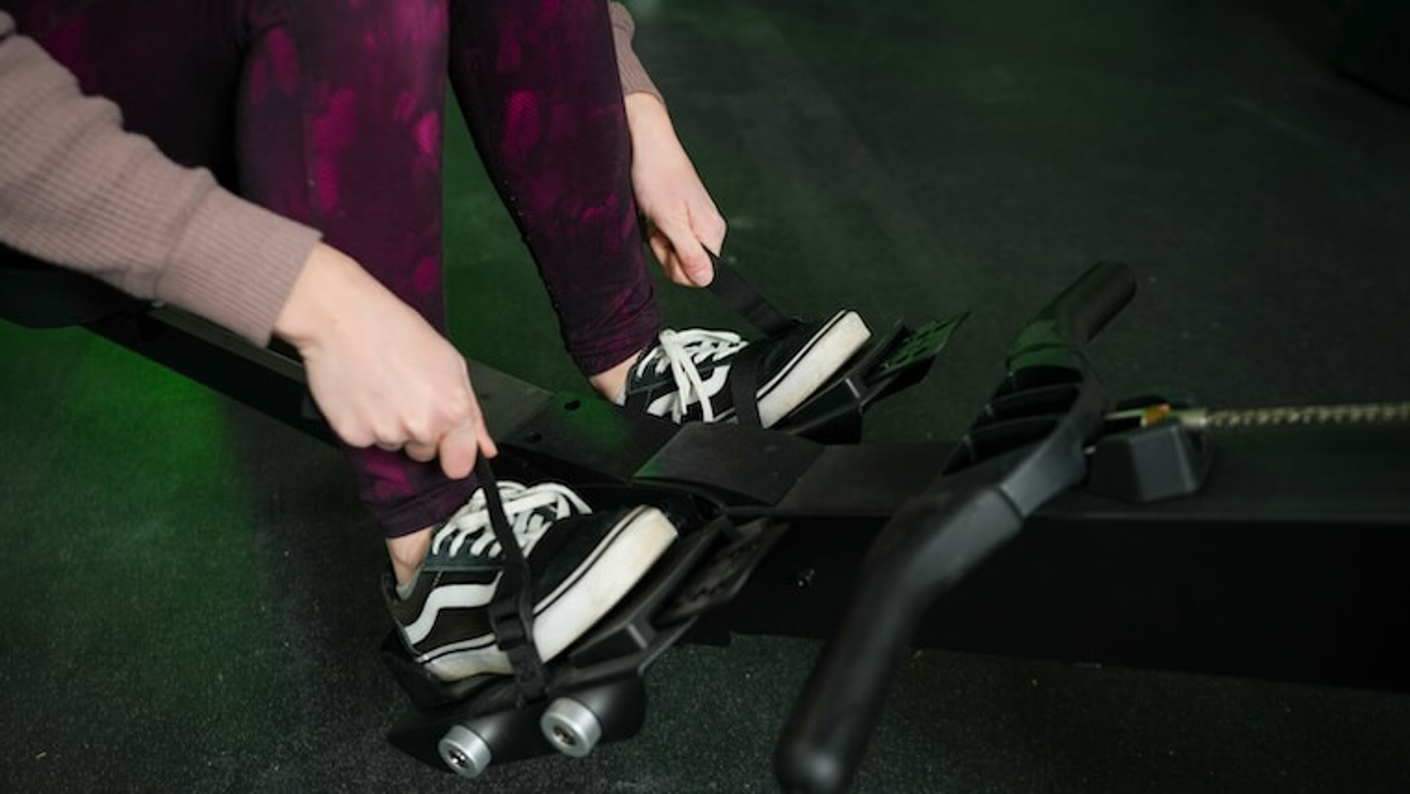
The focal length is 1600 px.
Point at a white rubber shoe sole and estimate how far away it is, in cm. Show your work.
Location: (572, 598)
Endpoints: (442, 679), (674, 525)
Span in pixels = sqrt((674 - 442)^2 + (679 - 525)^2) = 278 px
Actual span: about 18.9 cm
Depth = focal length * actual span / span in pixels = 1600 * 18.9 / 278 = 108.8 cm
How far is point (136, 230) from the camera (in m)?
0.931
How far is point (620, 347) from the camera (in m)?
1.366
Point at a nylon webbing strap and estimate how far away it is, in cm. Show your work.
Location: (512, 598)
Endpoints: (483, 455), (531, 702)
Span in pixels = sqrt((531 - 483)^2 + (702 - 455)^2) = 252 px
Actual span: about 17.1 cm
Depth = focal length * actual span / span in pixels = 1600 * 17.1 / 252 = 108.6 cm
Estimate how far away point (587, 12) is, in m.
1.217
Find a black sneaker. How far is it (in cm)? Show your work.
Location: (557, 570)
Endpoints: (397, 626), (665, 518)
Span in pixels = sqrt((665 - 397)^2 + (626 - 518)^2) = 289 px
Actual span: about 20.6 cm
Depth = focal length * actual span / span in pixels = 1600 * 20.6 / 289 = 114.0 cm
